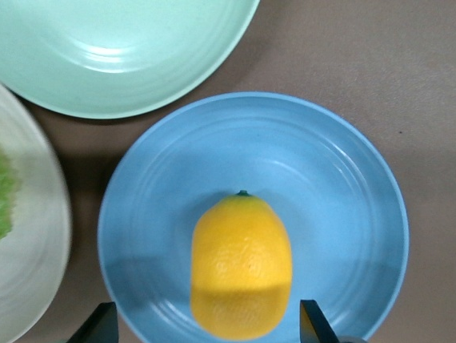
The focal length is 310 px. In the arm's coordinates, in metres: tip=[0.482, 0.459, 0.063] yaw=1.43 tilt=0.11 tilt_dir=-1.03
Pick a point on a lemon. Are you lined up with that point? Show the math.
Lemon: pixel (242, 267)
Spot straight below the gripper: (208, 306)
Error right in the picture ≈ 0.017 m
Error up in the picture ≈ 0.020 m
Picture right, in the arm's axes = (cos(yaw), sin(yaw)) = (cos(1.43), sin(1.43)) = (0.140, 0.990)
Picture up, in the arm's axes = (-sin(yaw), cos(yaw)) = (-0.990, 0.140)
Move = error right × picture right + error up × picture up = 0.017 × (0.140, 0.990) + 0.020 × (-0.990, 0.140) = (-0.017, 0.020) m
New position = tip + move = (0.482, 0.459) + (-0.017, 0.020) = (0.465, 0.479) m
Distance to move = √((-0.017)² + 0.020²) = 0.026 m
Lined up (within 0.02 m)? 0.026 ≥ 0.02, so no
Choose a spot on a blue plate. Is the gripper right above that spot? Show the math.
Blue plate: pixel (347, 193)
Spot straight below the gripper: (208, 306)
Error right in the picture ≈ 0.085 m
Error up in the picture ≈ 0.051 m
Picture right, in the arm's axes = (cos(yaw), sin(yaw)) = (cos(1.43), sin(1.43)) = (0.140, 0.990)
Picture up, in the arm's axes = (-sin(yaw), cos(yaw)) = (-0.990, 0.140)
Move = error right × picture right + error up × picture up = 0.085 × (0.140, 0.990) + 0.051 × (-0.990, 0.140) = (-0.039, 0.091) m
New position = tip + move = (0.482, 0.459) + (-0.039, 0.091) = (0.443, 0.550) m
Distance to move = √((-0.039)² + 0.091²) = 0.099 m
Lined up (within 0.02 m)? 0.099 ≥ 0.02, so no
